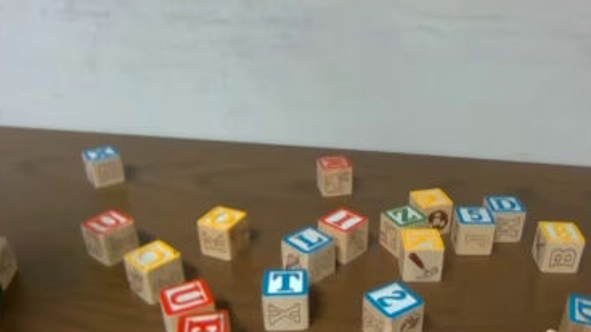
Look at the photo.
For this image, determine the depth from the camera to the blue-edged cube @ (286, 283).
13.7 inches
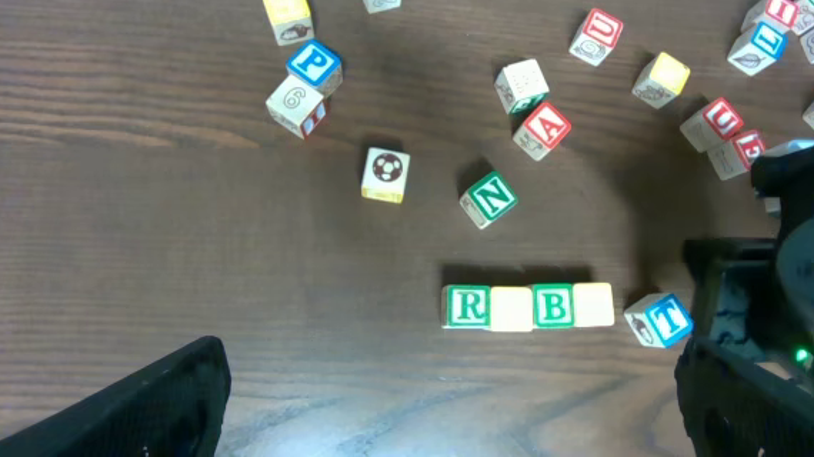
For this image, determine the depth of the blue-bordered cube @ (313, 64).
13.4 inches
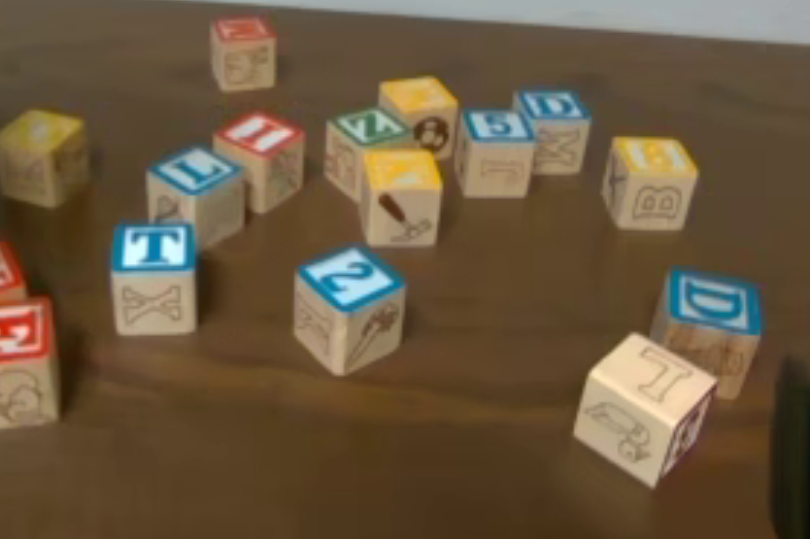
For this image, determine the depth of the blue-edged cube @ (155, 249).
13.7 inches
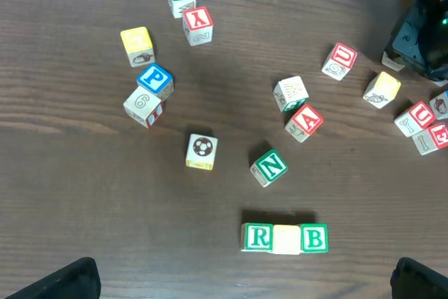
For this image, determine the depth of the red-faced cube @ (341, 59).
15.3 inches
